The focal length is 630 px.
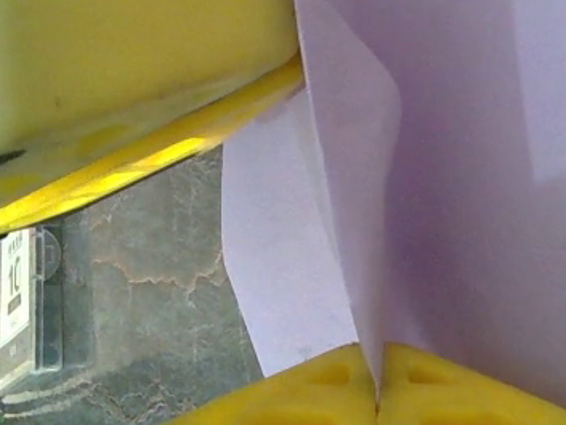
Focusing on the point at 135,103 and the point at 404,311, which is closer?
the point at 135,103

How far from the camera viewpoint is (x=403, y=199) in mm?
107

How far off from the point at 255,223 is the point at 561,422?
90 millimetres

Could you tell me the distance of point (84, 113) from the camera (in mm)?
68

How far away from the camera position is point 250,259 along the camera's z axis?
147 millimetres

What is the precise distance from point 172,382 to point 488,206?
0.381 feet

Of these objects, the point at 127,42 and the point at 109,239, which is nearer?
the point at 127,42

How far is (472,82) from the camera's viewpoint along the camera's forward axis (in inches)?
3.72

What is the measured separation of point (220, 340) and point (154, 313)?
0.039 meters

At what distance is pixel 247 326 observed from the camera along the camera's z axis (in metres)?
0.147

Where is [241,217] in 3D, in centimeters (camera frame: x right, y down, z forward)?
(-0.9, 0.1, 15.1)

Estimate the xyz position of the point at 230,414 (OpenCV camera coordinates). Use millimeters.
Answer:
(-6, 22, 75)

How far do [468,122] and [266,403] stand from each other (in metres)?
0.051

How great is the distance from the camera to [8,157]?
68mm

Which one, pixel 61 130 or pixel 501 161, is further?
pixel 501 161

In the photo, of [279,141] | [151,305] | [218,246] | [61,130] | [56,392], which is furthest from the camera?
[56,392]

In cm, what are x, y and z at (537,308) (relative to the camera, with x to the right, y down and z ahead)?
(3.5, 1.3, 8.4)

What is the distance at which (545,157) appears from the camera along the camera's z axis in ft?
0.274

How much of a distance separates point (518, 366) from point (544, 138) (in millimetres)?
32

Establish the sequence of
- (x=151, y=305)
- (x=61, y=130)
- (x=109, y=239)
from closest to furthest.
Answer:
(x=61, y=130) < (x=151, y=305) < (x=109, y=239)

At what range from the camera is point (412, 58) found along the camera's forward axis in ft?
0.347

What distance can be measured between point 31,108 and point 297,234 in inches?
2.93

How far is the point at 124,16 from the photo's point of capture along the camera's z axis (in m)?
0.069
